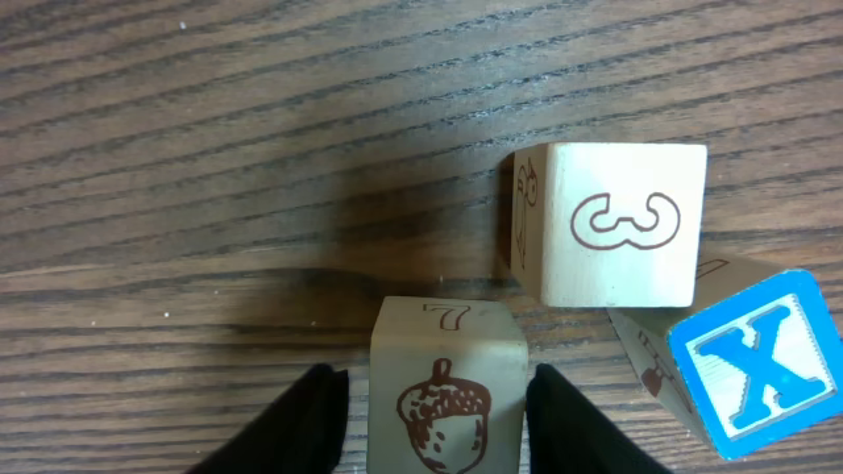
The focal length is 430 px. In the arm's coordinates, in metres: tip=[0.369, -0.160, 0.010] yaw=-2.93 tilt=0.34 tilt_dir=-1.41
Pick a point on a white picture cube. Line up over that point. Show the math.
White picture cube: at (449, 344)
Where the gripper would land: (418, 389)
Offset right in the picture ≈ 0.006 m
Offset up in the picture ≈ 0.014 m
Picture right, in the arm's axes = (cos(yaw), sin(yaw)) = (cos(-2.93), sin(-2.93)) = (-0.978, -0.210)
Picture up, in the arm's axes = (-sin(yaw), cos(yaw)) = (0.210, -0.978)
Move = offset right * picture right + offset up * picture up = 0.006 * (-0.978, -0.210) + 0.014 * (0.210, -0.978) = (-0.003, -0.015) m
New position = tip + move = (0.369, -0.160) + (-0.003, -0.015) = (0.366, -0.175) m
Distance to move = sqrt((-0.003)^2 + (-0.015)^2) = 0.015 m
Already lined up (within 0.02 m)? 0.015 < 0.02, so yes
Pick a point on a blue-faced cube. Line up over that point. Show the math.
Blue-faced cube: at (735, 356)
Where the gripper would land: (418, 389)
Offset right in the picture ≈ 0.060 m
Offset up in the picture ≈ 0.014 m
Picture right, in the arm's axes = (cos(yaw), sin(yaw)) = (cos(-2.93), sin(-2.93)) = (-0.978, -0.210)
Picture up, in the arm's axes = (-sin(yaw), cos(yaw)) = (0.210, -0.978)
Move = offset right * picture right + offset up * picture up = 0.060 * (-0.978, -0.210) + 0.014 * (0.210, -0.978) = (-0.056, -0.026) m
New position = tip + move = (0.369, -0.160) + (-0.056, -0.026) = (0.313, -0.186) m
Distance to move = sqrt((-0.056)^2 + (-0.026)^2) = 0.062 m
Already lined up (within 0.02 m)? 0.062 >= 0.02, so no
